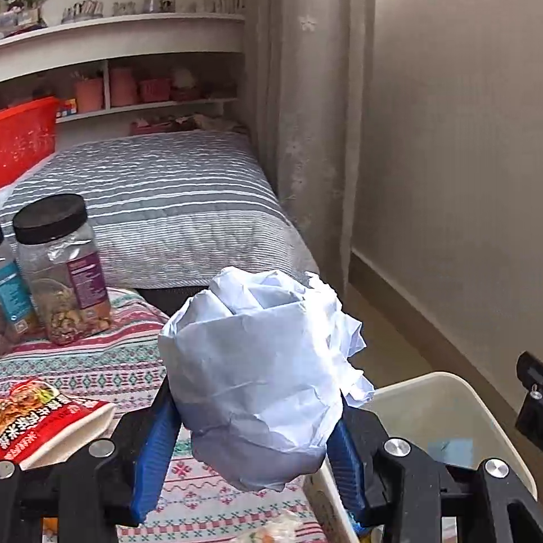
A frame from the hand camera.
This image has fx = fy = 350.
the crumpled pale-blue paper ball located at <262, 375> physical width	6.3 cm.
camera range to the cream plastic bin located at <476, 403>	33.6 cm.
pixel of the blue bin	Blue bin not visible.
